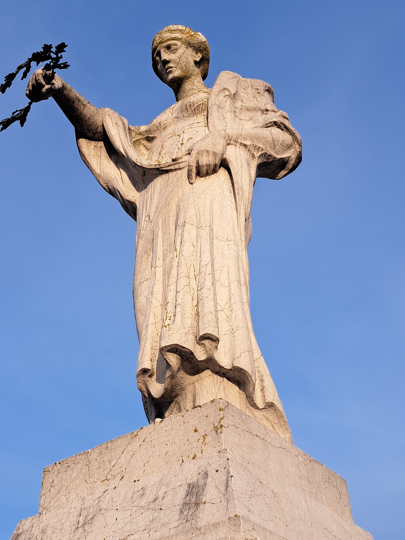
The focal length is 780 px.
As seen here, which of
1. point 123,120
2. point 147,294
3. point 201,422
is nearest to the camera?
point 201,422

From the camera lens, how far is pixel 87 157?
7295 millimetres

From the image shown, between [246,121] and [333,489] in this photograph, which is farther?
[246,121]

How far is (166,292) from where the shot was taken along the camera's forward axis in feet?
19.3

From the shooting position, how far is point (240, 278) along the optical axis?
5.82m

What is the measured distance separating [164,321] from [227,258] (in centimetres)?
70

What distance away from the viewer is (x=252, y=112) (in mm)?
6956

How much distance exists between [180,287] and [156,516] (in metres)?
1.83

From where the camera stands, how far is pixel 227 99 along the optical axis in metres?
6.83

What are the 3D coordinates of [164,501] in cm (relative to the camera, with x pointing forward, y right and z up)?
(451, -22, -136)

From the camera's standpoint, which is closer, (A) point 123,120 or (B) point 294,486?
(B) point 294,486

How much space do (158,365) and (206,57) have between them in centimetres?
365

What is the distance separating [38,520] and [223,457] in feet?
5.30

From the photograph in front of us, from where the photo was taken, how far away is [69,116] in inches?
282

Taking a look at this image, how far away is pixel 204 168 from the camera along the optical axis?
6.22 meters

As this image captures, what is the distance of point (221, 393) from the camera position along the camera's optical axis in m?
5.35

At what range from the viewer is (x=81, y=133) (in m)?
7.28

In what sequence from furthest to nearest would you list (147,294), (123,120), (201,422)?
(123,120) > (147,294) > (201,422)

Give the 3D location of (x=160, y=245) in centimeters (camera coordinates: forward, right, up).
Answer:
(622, -33, 19)

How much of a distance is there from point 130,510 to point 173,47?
4.72 metres

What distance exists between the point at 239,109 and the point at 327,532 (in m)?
3.66

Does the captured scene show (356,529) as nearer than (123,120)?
Yes

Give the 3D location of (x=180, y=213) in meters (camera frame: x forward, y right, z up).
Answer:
(6.21, -0.17, 0.44)
